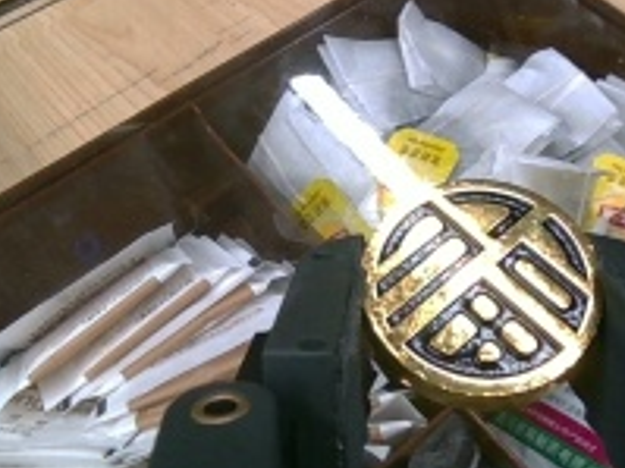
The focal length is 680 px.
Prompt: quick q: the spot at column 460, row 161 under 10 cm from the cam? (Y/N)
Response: N

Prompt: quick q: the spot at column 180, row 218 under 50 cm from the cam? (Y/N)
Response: Y

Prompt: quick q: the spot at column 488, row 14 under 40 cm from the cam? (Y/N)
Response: Y

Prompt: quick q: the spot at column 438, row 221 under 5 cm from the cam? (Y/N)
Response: N

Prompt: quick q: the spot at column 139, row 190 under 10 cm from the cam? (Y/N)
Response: N

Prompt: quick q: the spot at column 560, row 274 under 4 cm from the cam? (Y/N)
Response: N

